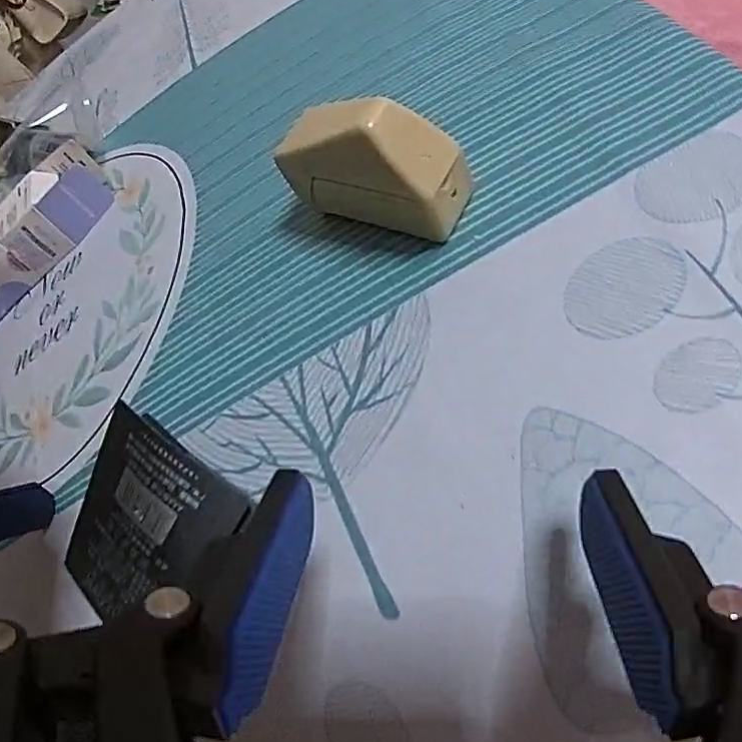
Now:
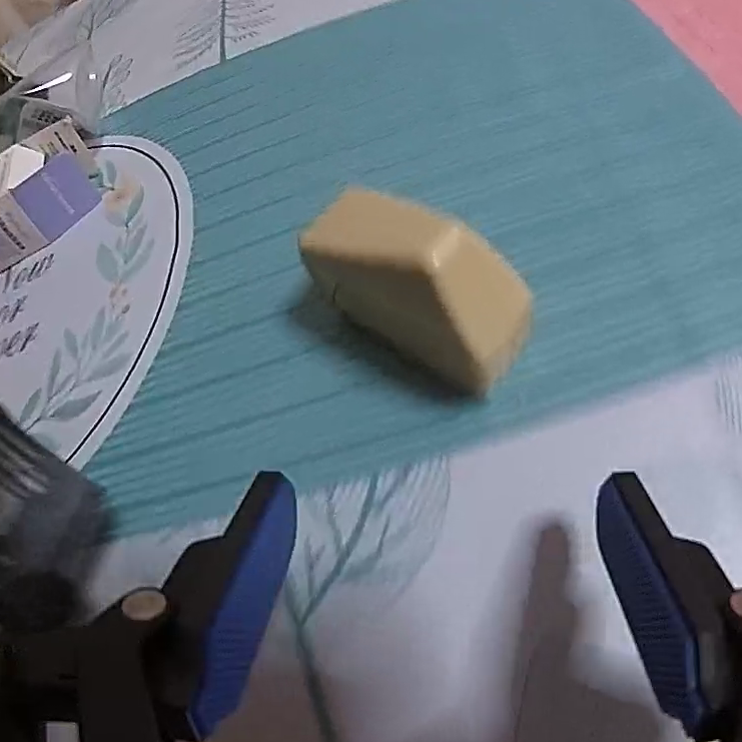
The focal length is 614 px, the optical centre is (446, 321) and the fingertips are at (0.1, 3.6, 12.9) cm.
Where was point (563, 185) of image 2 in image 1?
[487, 80]
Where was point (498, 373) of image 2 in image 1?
[450, 216]
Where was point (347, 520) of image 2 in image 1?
[352, 365]
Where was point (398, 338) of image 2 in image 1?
[370, 217]
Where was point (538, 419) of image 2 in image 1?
[491, 246]
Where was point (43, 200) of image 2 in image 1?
[65, 209]
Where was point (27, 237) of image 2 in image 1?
[56, 244]
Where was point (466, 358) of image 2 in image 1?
[418, 206]
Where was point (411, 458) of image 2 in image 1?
[394, 303]
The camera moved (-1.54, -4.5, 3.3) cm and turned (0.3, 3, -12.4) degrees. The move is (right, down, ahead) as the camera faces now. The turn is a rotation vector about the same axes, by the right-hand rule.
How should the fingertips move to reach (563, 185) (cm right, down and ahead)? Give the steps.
In image 1: (487, 80)
Lens distortion: too large to triangulate
Depth by eye ≈ 19.7 cm
Right of the camera ≈ 3.9 cm
Down from the camera ≈ -4.5 cm
From the fingertips = (right, down, depth) − fingertips = (3.9, -4.5, 19.7) − (0.1, 3.6, 12.9) = (3.8, -8.1, 6.8) cm
Would the fingertips close on that exact spot? no
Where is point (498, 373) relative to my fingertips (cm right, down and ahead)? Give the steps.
In image 1: (450, 216)
Lens distortion: small
Without the rotation = (450, 216) rotated by (-0.3, -3, 12.4) degrees = (440, 219)
Disparity in y = 219 − 373 = -154 px
Pixels from centre = 219 − 321 = -102 px
Depth = (focal length × move down − pixels from centre × move ahead) ÷ disparity = (614 × (-4.5) − (-102) × 3.3) ÷ (-154) = (-2763 − (-336.6)) ÷ (-154) = -2426.4 ÷ (-154) = 15.8 cm
Right of the camera = (x − centre x) × depth ÷ focal length = (498 − 446) × 15.8 ÷ 614 = 1.3 cm
Down from the camera = (y − centre y) × depth ÷ focal length = (373 − 321) × 15.8 ÷ 614 = 1.3 cm
From the fingertips = (right, down, depth) − fingertips = (1.3, 1.3, 15.8) − (0.1, 3.6, 12.9) = (1.2, -2.3, 2.9) cm
Would the fingertips close on that exact spot? no
